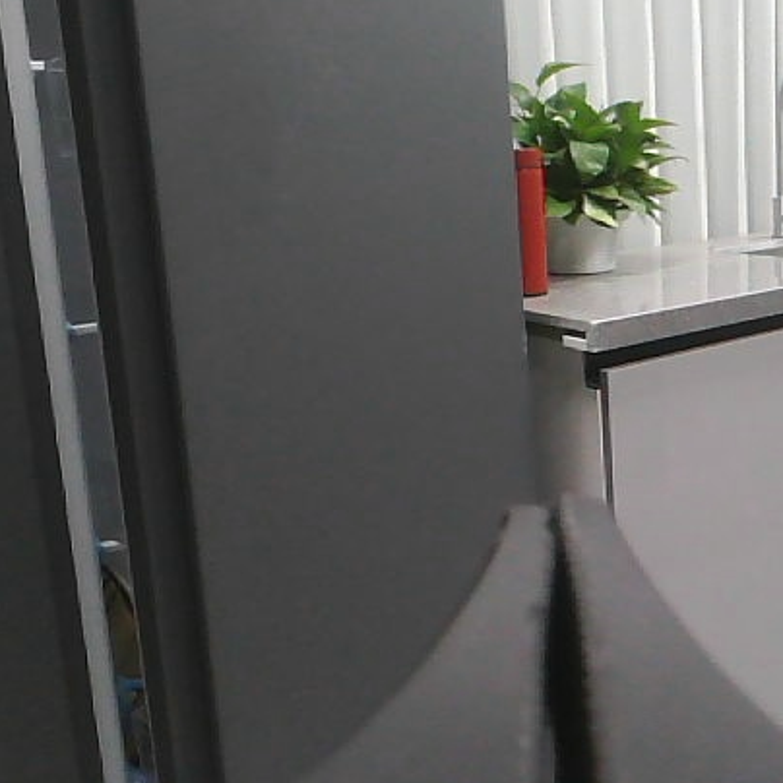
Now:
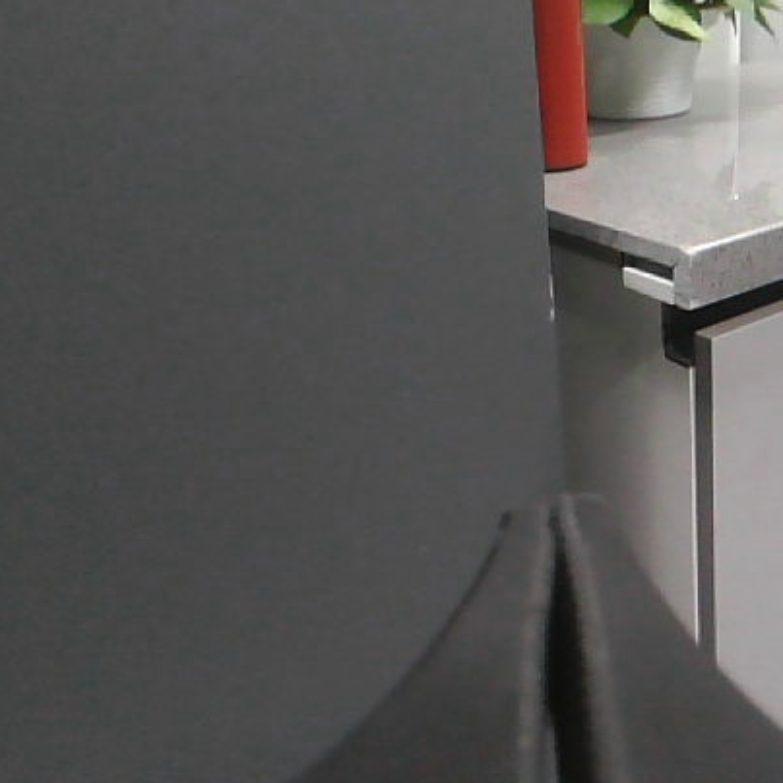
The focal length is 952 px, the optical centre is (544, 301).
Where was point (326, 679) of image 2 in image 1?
out of view
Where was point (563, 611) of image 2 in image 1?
on the gripper
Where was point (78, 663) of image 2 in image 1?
out of view
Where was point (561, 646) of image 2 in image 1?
on the gripper
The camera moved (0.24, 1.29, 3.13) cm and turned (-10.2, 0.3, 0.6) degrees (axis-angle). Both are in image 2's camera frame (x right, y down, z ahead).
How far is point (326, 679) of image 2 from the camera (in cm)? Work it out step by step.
Match in image 1: out of view, so can't triangulate
Estimated depth ≈ 50.5 cm
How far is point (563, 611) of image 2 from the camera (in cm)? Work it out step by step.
Match in image 1: it moves with the camera, so can't triangulate
Estimated depth ≈ 8.9 cm
